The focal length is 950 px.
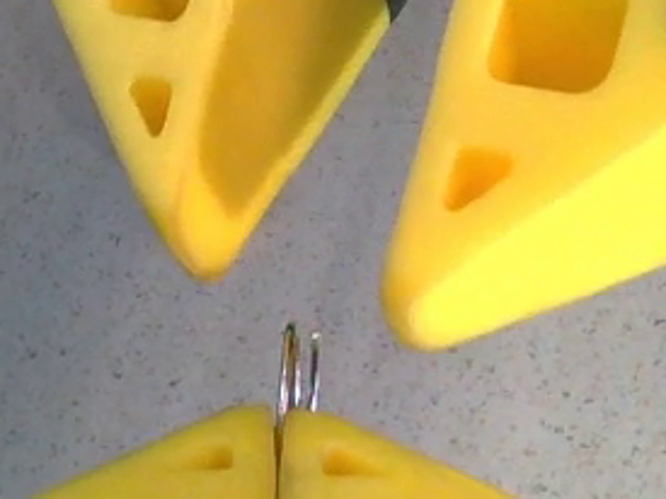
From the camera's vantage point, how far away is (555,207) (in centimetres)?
8.1

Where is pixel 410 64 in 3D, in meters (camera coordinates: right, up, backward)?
(0.048, 0.117, -0.589)

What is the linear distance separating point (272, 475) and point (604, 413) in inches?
15.98

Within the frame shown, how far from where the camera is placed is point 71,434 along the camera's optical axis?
1.612ft

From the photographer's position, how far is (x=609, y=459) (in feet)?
1.470

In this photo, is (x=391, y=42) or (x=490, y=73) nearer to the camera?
(x=490, y=73)

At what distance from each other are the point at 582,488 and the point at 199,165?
387mm

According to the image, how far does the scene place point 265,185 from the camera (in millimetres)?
111

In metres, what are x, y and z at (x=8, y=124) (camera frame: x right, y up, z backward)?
(-0.218, 0.083, -0.613)

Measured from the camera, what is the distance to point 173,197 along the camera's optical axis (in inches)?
3.63

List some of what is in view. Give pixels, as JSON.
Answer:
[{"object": "keyring", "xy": [296, 381]}]

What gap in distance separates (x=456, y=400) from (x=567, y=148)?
0.402 m

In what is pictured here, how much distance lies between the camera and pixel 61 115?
2.002 feet

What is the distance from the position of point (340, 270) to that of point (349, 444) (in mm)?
435

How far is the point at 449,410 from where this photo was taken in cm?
47.0

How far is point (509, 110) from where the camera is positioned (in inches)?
3.23

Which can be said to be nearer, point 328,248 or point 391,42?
point 328,248

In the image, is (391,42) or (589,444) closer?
(589,444)
